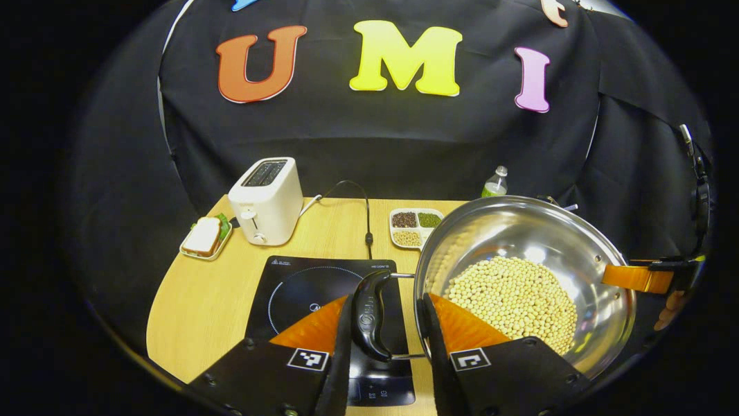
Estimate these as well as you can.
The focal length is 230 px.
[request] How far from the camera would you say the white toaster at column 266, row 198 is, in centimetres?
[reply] 41.2 cm.
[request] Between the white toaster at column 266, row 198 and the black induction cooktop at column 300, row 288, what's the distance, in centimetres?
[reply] 20.8 cm.
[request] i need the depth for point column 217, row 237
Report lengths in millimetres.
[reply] 446 mm.
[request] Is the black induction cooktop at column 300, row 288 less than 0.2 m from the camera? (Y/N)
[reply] N.
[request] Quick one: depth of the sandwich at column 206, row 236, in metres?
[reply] 0.435 m.
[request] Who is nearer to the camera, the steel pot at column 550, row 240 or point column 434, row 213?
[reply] The steel pot at column 550, row 240.
